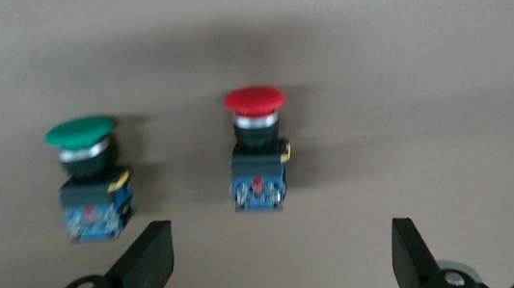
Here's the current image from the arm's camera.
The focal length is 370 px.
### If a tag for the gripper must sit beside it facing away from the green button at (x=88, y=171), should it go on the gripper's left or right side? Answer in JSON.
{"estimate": "right"}

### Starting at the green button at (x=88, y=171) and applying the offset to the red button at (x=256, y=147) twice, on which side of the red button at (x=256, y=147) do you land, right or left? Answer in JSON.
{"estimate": "right"}

